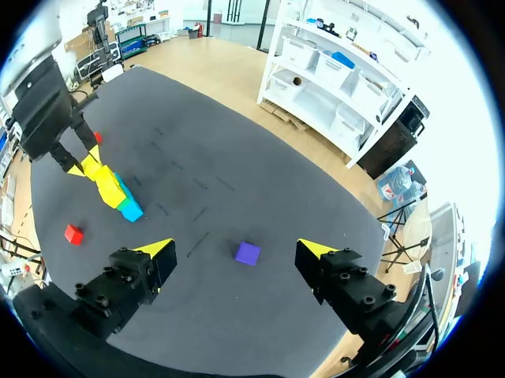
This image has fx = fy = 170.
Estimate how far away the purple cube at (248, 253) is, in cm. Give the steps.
Physical span ≈ 3.6 cm
Edge pixels: (235, 249), (258, 257)
Span in pixels = √((258 − 235)² + (257 − 249)²) = 24 px
Distance from the camera = focal length × physical span / span in pixels = 170 × 3.6 / 24 = 25.5 cm
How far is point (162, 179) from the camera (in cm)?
30.4
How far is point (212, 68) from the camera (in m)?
1.868
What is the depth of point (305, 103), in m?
1.435
